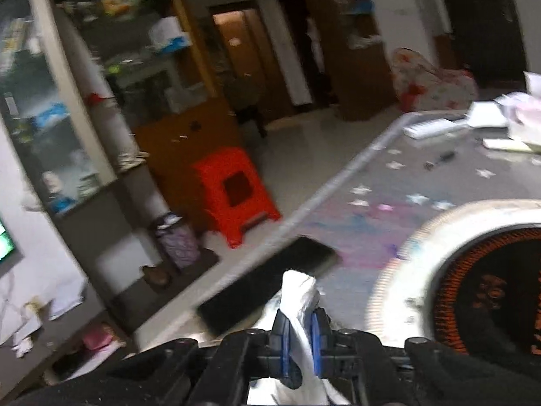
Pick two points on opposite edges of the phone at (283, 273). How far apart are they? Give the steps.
Real span ≈ 15.5 cm
Edges: (206, 325), (326, 245)
Apparent span = √((326 − 206)² + (325 − 245)²) = 144 px
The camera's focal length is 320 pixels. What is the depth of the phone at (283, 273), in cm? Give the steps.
Depth = focal length × real span / apparent span = 320 × 15.5 / 144 = 34.4 cm
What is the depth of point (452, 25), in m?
3.267
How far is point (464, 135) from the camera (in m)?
0.519
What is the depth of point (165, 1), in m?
1.672
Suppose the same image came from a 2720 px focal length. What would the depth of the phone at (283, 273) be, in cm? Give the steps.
Depth = focal length × real span / apparent span = 2720 × 15.5 / 144 = 292.8 cm
